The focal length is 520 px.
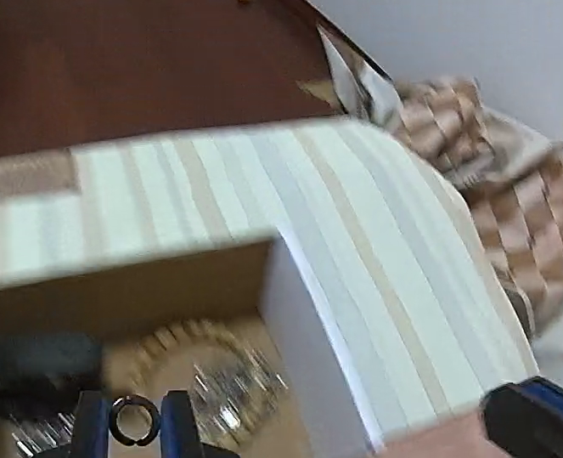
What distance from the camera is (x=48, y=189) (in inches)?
13.94

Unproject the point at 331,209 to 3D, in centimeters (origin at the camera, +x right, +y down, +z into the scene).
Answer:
(3.7, -1.4, 38.4)

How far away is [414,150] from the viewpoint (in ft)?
2.373

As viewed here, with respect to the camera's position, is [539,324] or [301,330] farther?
[539,324]

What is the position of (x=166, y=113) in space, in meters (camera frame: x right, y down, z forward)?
(-0.260, -0.273, 1.182)

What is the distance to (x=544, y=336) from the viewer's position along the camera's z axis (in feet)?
2.316

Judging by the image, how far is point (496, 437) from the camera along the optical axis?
0.148 m

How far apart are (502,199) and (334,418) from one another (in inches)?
25.90

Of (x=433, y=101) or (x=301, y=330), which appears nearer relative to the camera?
(x=301, y=330)

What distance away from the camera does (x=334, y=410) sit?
0.235 metres

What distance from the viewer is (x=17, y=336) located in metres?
0.245

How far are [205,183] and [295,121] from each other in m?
0.888

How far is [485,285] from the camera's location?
0.366 m

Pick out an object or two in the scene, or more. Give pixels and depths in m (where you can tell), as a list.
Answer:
- small dark metal ring [132, 421]
- open white cardboard box [330, 364]: 0.232 m
- cream striped cloth [211, 178]: 0.388 m

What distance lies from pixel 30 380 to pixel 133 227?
15.0 centimetres

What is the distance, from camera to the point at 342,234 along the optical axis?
371mm

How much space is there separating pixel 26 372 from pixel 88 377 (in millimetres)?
29

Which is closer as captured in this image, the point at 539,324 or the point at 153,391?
the point at 153,391
